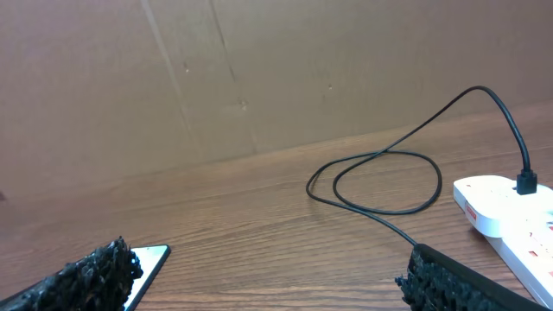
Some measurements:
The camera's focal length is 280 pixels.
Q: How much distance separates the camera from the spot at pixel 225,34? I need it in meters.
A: 0.565 meters.
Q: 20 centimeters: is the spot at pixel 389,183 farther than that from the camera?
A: Yes.
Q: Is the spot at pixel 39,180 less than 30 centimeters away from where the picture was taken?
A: No.
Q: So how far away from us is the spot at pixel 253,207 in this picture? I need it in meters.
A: 0.462 meters.
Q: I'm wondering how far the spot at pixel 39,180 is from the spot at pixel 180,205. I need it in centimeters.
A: 56.1 centimeters.
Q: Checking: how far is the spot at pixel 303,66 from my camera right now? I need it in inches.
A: 22.4 inches.
